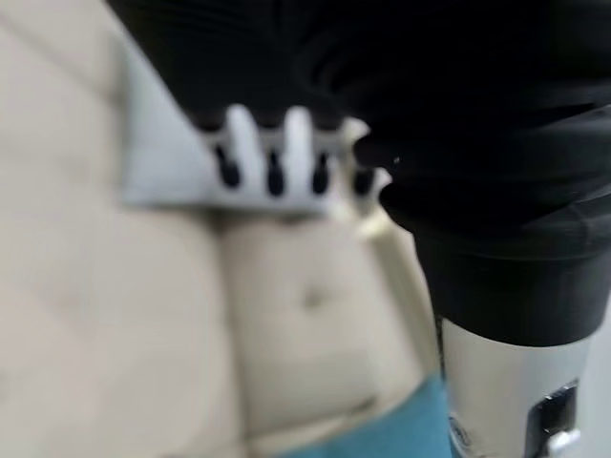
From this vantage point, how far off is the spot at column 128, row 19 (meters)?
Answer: The spot at column 128, row 19 sits about 0.070 m away.
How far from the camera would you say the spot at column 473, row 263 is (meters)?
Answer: Maybe 0.091 m.
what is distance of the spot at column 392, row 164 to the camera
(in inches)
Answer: I'd estimate 3.1 in.
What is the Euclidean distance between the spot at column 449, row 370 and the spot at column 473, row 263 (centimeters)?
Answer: Somewhere around 7.4 cm.
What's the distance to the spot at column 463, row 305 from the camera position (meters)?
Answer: Around 0.106 m.
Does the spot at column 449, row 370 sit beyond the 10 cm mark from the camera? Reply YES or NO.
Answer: YES.
